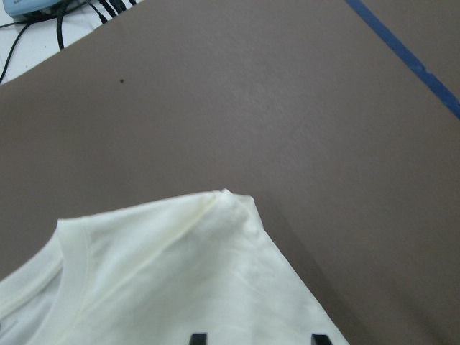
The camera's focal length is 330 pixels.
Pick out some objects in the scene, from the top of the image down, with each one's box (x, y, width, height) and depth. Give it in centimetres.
- blue tape strip: [345, 0, 115, 119], 24.8 cm
- white t-shirt: [0, 190, 348, 155], 24.8 cm

